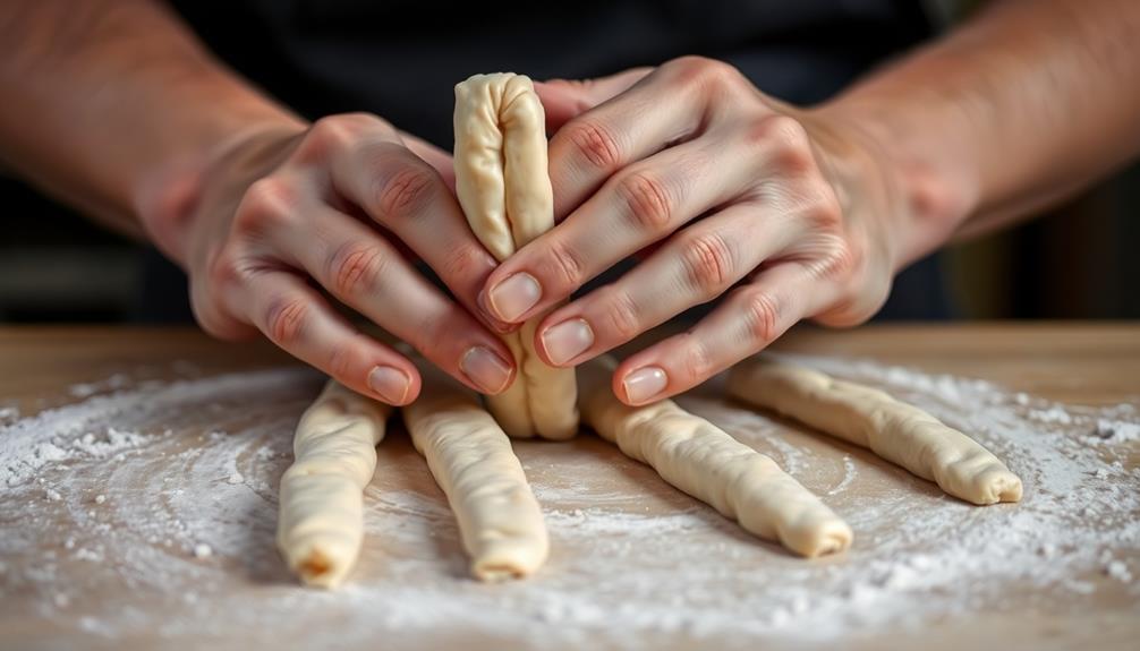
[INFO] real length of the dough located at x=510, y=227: 4.8 inches
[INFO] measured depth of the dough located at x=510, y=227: 23.0 inches
